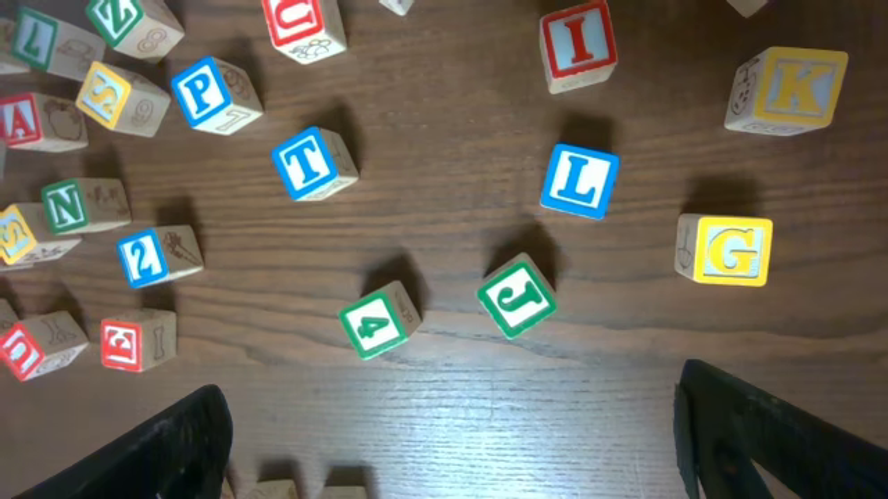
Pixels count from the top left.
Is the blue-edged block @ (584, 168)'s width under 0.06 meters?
Yes.
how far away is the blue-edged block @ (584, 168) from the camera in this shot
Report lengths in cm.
About 20.7 centimeters.
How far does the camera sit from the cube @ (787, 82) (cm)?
About 18.7 centimeters.
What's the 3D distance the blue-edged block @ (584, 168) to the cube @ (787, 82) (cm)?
About 8.8 centimeters.
